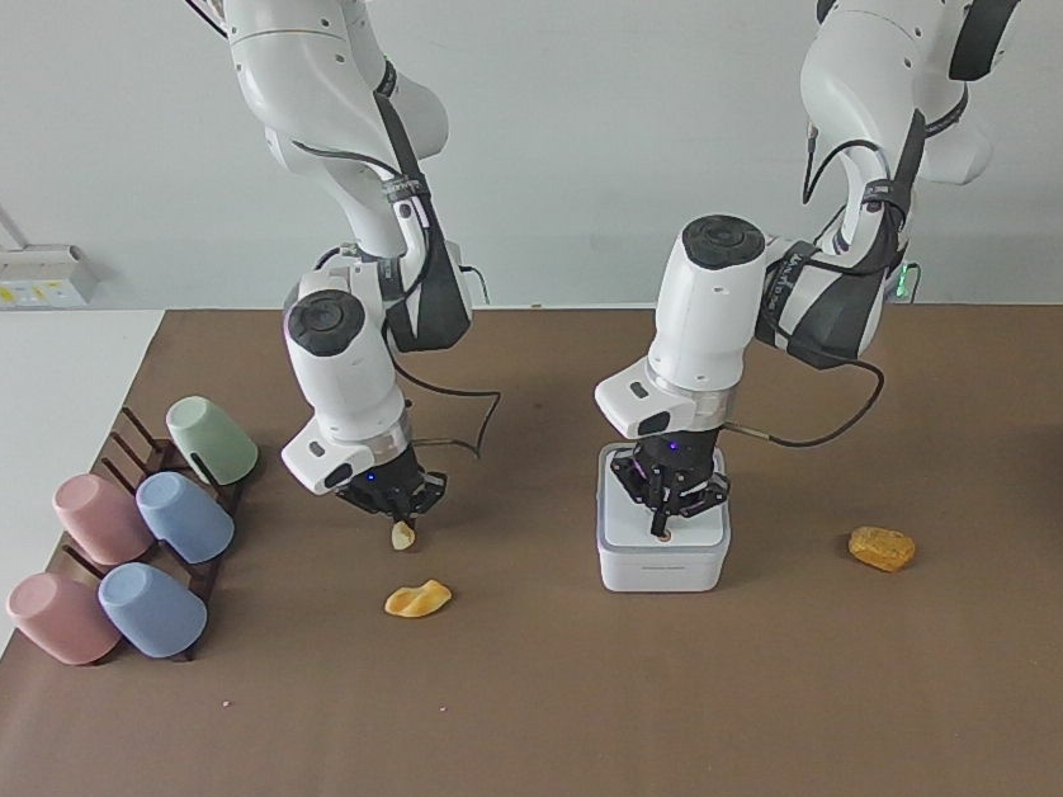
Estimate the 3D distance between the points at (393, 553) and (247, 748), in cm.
26.3
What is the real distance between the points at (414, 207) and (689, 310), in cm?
33.0
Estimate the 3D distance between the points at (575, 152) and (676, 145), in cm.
22.5
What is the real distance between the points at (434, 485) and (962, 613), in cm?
65.2
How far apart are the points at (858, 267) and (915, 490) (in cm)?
45.7
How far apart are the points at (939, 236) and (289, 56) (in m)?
1.645
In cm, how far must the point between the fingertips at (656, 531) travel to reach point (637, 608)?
12.7
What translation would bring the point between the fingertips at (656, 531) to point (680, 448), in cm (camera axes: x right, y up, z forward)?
2.0, 9.1, -12.9
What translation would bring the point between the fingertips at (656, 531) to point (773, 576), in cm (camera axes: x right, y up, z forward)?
14.7, -6.7, 10.1
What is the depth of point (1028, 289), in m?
2.123
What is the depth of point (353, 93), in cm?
74.4
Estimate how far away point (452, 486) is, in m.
1.043
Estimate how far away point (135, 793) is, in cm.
81.0
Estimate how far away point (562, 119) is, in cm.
165.8
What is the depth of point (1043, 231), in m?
1.951
